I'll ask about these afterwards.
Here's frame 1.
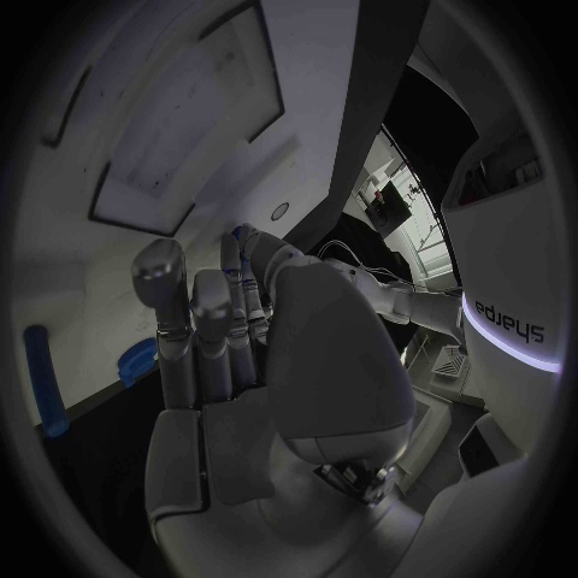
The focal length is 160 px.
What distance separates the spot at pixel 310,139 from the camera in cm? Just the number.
10
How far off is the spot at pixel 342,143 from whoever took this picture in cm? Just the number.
13
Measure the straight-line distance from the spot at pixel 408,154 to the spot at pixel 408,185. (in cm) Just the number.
196
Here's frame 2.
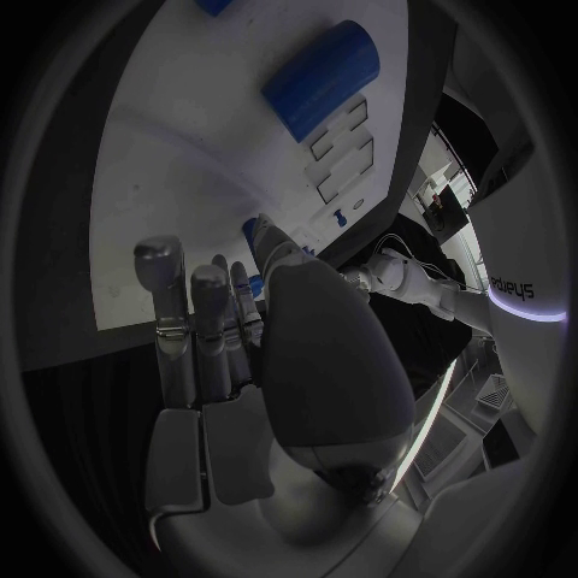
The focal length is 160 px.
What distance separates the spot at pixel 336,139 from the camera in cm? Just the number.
10
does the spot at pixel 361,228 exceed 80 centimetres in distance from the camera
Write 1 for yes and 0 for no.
0
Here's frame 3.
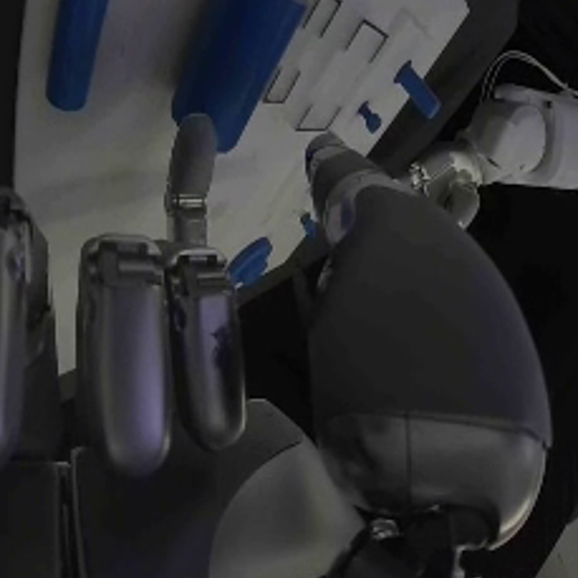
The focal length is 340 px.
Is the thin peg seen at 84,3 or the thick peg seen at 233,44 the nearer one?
thin peg
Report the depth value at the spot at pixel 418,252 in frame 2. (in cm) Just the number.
110
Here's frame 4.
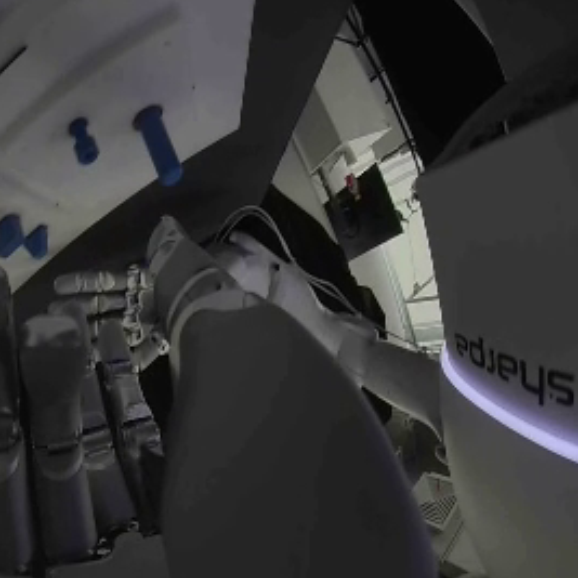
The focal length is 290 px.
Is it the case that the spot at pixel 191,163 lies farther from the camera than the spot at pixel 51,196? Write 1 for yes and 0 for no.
1
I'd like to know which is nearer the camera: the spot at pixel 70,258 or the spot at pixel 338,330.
spot at pixel 70,258
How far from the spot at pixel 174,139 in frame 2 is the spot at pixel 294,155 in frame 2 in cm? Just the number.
9
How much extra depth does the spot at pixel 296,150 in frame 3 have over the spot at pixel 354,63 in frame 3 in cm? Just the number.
8
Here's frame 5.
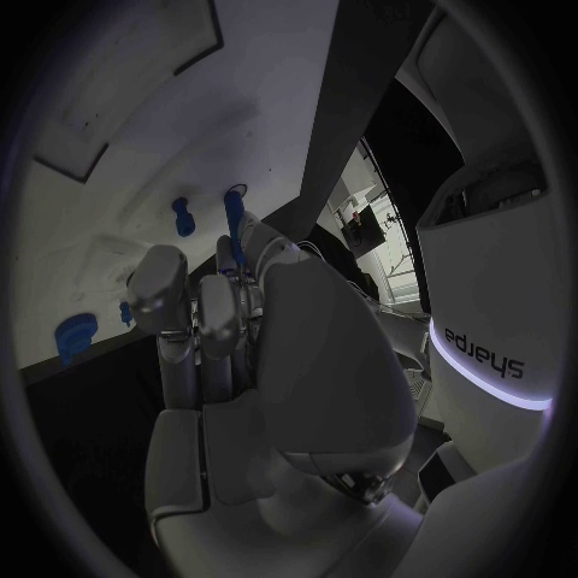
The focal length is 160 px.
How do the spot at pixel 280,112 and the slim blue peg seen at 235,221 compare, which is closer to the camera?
spot at pixel 280,112
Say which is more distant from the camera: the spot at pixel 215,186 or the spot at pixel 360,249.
spot at pixel 360,249
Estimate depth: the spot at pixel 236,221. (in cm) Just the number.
12
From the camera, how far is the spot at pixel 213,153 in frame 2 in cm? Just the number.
8
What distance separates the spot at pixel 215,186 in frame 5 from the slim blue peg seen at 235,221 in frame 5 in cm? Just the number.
3
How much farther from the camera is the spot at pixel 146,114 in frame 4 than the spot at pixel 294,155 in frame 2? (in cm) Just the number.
4
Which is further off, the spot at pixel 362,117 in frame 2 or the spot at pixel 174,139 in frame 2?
spot at pixel 362,117 in frame 2
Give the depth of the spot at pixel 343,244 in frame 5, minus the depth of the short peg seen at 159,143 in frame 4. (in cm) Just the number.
142
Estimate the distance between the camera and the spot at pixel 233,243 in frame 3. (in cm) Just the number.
31
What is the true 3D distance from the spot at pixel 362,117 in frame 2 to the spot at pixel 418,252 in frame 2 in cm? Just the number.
149
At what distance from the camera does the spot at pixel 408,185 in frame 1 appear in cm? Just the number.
212
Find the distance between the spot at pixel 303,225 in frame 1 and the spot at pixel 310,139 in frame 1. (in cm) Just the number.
20
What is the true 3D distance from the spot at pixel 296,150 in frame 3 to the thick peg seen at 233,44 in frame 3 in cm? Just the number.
16
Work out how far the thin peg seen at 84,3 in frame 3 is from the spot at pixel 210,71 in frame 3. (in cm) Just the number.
5
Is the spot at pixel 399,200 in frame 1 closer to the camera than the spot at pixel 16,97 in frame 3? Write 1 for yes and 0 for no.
0
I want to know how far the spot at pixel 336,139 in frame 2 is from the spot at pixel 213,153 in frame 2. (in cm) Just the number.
9
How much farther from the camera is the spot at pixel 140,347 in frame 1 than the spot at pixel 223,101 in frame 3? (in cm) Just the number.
3
